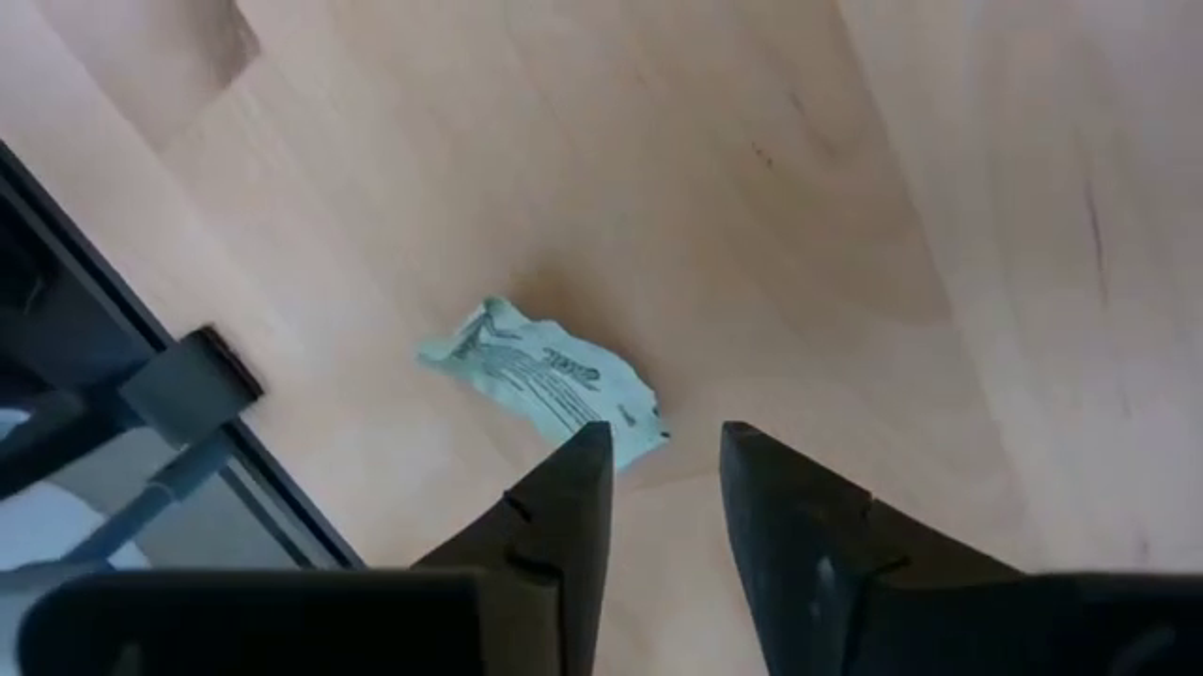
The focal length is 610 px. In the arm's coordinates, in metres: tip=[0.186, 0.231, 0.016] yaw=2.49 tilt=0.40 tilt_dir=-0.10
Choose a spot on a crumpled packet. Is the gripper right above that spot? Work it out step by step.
Crumpled packet: at (542, 378)
Going straight down, the gripper lands at: (688, 389)
Error right in the image ~ -0.032 m
Error up in the image ~ -0.004 m
Image right, in the arm's axes = (cos(yaw), sin(yaw)) = (cos(2.49), sin(2.49)) = (-0.795, 0.606)
Image up, in the arm's axes = (-sin(yaw), cos(yaw)) = (-0.606, -0.795)
Move = error right * image right + error up * image up = -0.032 * (-0.795, 0.606) + (-0.004) * (-0.606, -0.795) = (0.028, -0.016) m
New position = tip + move = (0.186, 0.231) + (0.028, -0.016) = (0.214, 0.215) m
Distance to move = sqrt(0.028**2 + (-0.016)**2) = 0.032 m
Lined up (within 0.02 m)? 0.032 >= 0.02, so no
